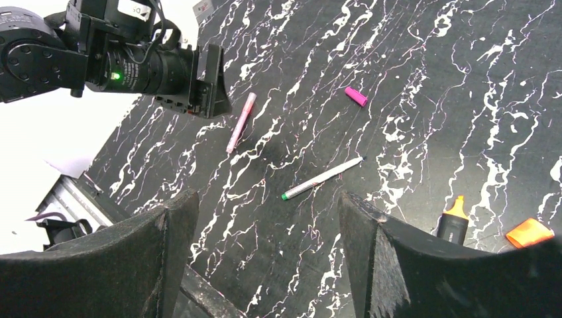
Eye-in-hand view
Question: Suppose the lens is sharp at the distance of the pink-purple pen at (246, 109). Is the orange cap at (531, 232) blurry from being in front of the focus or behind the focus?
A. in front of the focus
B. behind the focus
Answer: A

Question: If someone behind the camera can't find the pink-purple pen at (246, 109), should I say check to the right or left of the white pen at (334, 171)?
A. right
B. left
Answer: B

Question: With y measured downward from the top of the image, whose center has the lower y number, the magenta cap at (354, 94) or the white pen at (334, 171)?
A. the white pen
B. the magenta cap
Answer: B

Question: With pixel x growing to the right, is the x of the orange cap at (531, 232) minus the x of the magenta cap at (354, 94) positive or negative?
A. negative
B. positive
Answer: B

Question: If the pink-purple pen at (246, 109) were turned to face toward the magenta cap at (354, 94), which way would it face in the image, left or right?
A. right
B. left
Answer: A

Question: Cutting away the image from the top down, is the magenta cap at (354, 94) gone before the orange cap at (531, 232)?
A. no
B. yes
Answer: B

